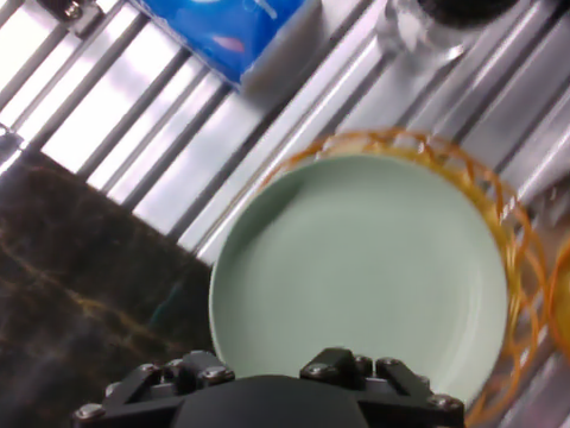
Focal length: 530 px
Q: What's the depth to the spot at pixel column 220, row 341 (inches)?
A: The depth is 13.9 in.
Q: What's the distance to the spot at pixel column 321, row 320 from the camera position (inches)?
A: About 15.0 in from the camera.
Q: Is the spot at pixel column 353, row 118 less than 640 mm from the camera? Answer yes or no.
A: Yes
